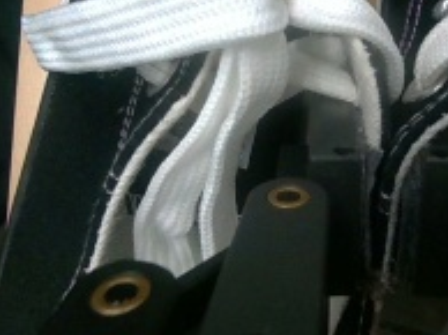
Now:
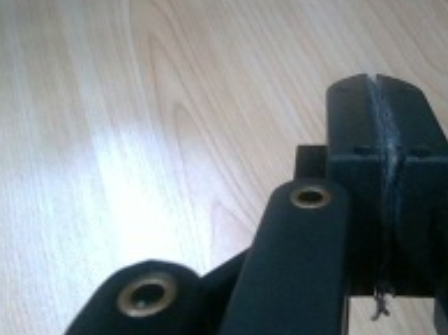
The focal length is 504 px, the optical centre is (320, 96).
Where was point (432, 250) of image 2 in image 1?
on the gripper
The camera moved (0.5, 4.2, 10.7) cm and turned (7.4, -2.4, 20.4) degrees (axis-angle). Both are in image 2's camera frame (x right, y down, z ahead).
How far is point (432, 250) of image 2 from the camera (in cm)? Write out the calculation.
In image 1: it moves with the camera, so can't triangulate
Estimated depth ≈ 8.2 cm
